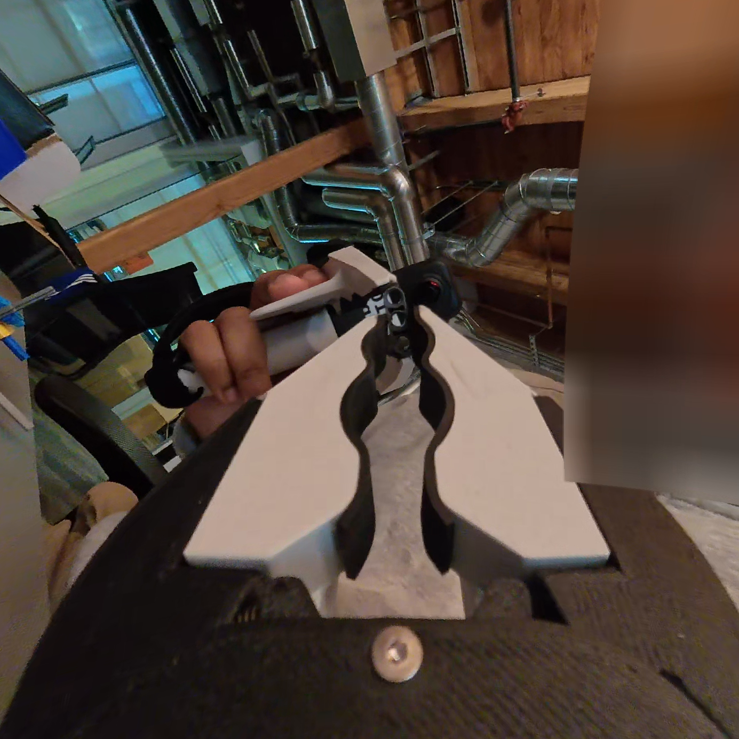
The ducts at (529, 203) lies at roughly 2.27m from the camera.
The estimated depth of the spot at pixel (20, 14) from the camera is 5.01m.
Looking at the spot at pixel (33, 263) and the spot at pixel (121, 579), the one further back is the spot at pixel (33, 263).
